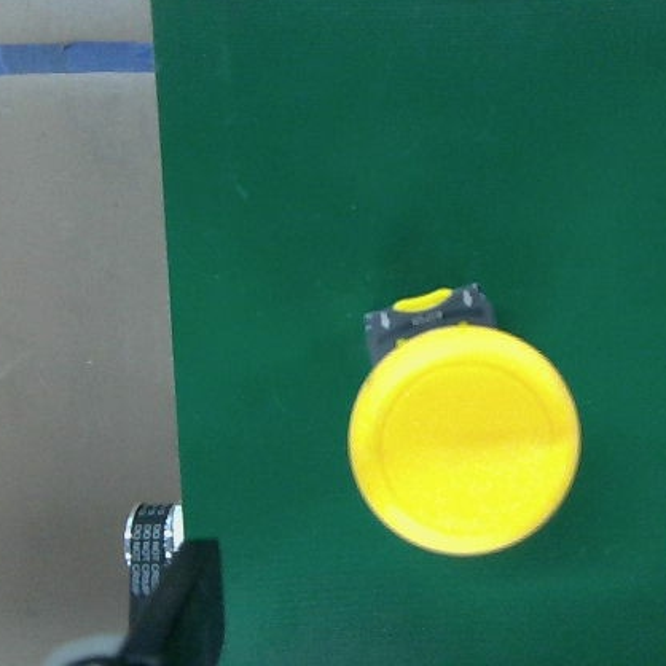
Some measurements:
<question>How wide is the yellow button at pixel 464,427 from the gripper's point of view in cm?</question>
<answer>4.7 centimetres</answer>
